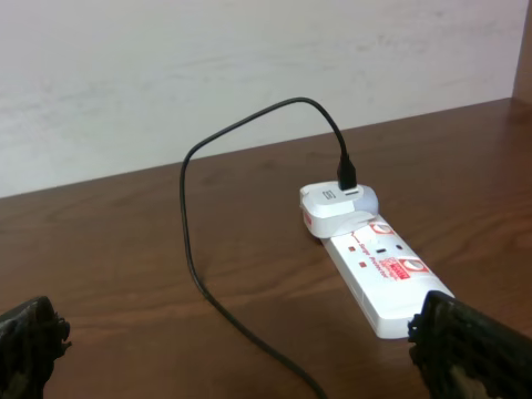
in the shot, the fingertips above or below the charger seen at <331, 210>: below
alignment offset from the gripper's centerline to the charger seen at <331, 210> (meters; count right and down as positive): (0.09, 0.08)
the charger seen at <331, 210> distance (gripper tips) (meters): 0.26
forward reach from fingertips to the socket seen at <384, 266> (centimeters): 18
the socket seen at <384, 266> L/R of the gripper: right
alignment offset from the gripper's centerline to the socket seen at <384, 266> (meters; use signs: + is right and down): (0.13, 0.11)
